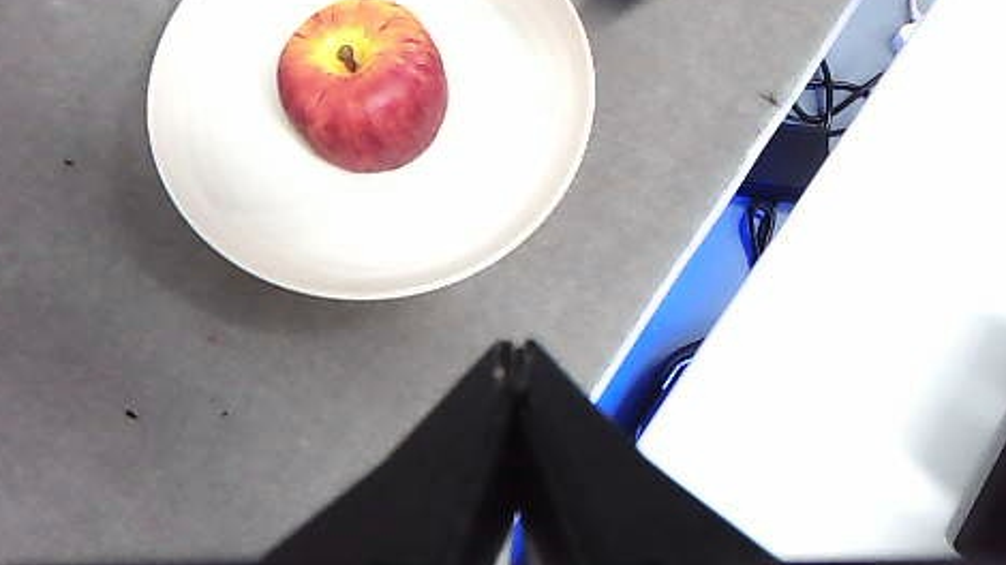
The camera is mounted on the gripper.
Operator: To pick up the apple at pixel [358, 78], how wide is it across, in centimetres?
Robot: 6.7 cm
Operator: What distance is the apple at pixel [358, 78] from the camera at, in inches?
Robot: 15.5 in
